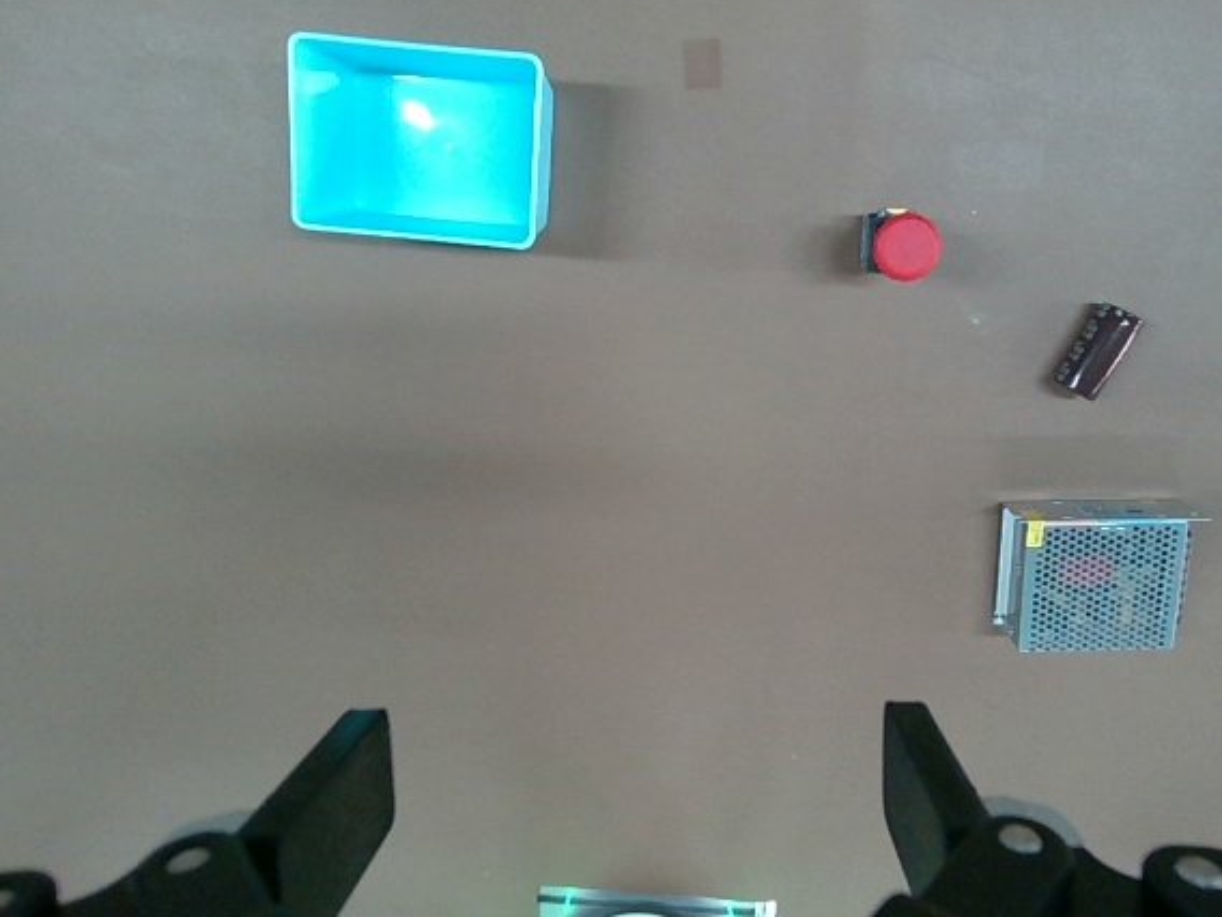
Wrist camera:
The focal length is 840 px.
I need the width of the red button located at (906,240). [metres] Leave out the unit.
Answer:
0.04
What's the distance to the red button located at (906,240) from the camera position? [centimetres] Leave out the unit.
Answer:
47
